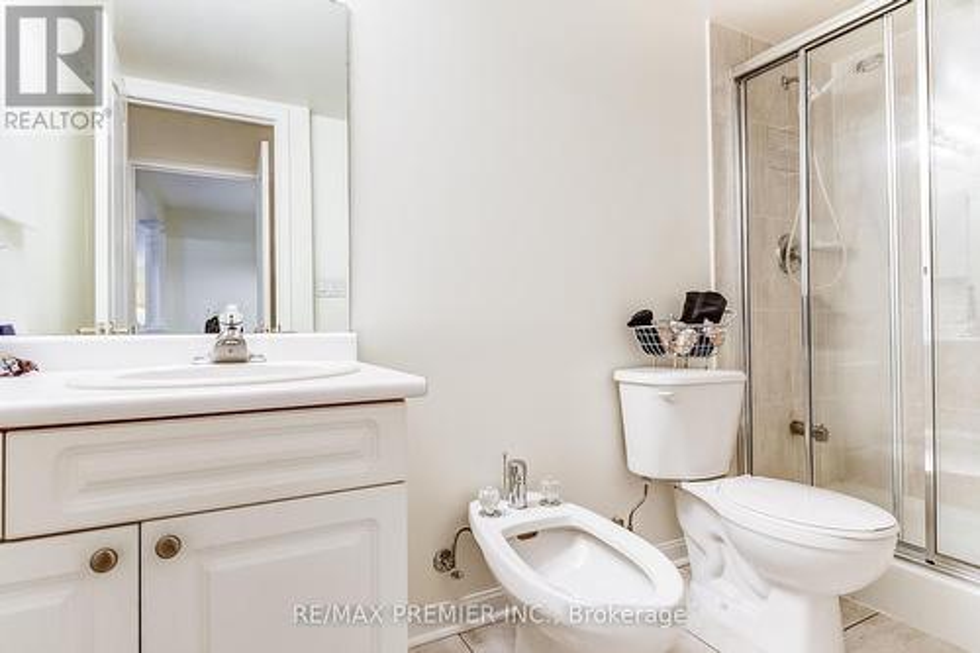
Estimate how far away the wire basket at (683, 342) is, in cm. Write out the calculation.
Endpoints: (629, 330), (727, 331)
Actual size ≈ 31.6 cm
Size in pixels = √((727 − 629)² + (331 − 330)²) = 98 px
Focal length ≈ 520 px
Depth = focal length × actual size ÷ size in pixels = 520 × 31.6 ÷ 98 = 167.7 cm
